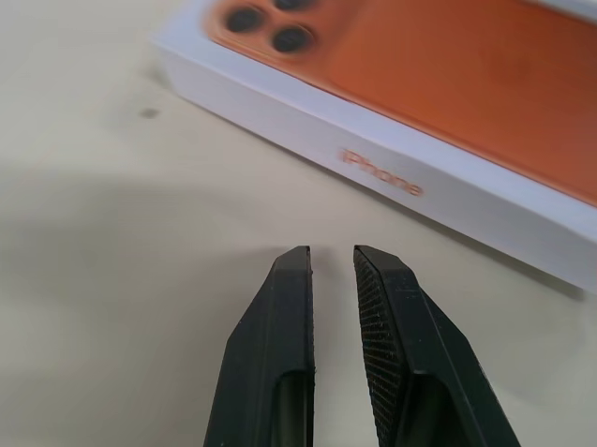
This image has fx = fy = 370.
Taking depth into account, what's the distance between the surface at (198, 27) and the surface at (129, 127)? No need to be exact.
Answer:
Close to 39 millimetres.
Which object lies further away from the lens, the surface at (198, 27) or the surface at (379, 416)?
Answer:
The surface at (198, 27) is the more distant one.
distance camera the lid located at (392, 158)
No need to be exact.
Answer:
It's roughly 96 millimetres from the lens.
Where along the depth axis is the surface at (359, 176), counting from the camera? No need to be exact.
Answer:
I'd say 109 millimetres.
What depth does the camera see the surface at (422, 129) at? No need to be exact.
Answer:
I'd say 95 millimetres.
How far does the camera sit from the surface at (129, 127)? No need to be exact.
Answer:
Roughly 121 millimetres from the viewpoint.
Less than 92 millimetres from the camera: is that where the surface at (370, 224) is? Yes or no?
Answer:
No.
